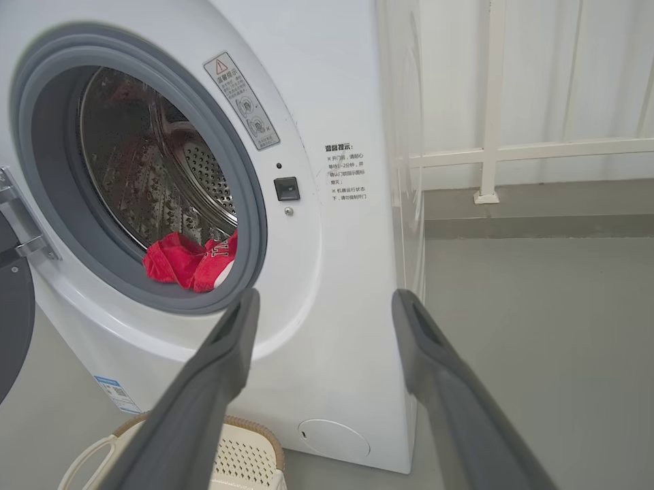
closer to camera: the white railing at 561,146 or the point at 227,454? The point at 227,454.
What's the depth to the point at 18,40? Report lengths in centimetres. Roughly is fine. It's 29 cm away.
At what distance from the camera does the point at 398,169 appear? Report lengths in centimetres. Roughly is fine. 27 cm.
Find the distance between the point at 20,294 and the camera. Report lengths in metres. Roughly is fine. 0.41 m.
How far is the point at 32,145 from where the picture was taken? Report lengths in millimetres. Estimated at 354 mm.
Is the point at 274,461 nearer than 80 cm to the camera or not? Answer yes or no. yes
